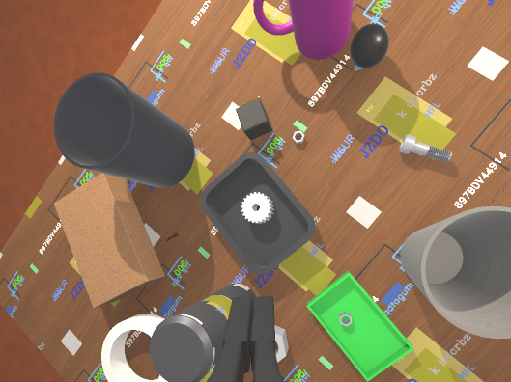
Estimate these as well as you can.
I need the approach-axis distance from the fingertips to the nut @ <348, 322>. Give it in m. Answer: 0.122m
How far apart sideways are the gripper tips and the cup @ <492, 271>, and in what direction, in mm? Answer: 206mm to the right
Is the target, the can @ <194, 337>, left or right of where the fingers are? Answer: left
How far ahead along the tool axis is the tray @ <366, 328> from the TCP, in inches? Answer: 4.7in
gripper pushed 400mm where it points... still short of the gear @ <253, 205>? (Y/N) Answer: N
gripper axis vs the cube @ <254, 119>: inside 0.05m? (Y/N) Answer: N
